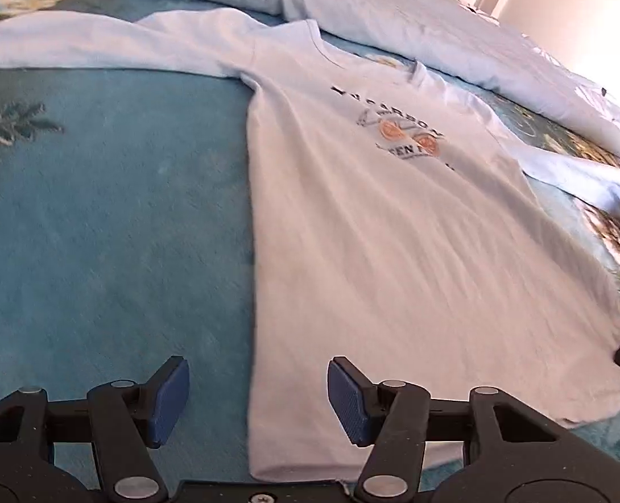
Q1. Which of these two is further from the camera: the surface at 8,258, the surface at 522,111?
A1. the surface at 522,111

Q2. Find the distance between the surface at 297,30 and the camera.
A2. around 449 millimeters

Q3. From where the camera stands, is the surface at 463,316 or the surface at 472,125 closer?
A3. the surface at 463,316

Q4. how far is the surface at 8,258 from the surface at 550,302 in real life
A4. around 352 millimeters

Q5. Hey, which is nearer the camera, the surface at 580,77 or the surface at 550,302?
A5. the surface at 550,302

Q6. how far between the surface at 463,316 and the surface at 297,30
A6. around 376 millimeters

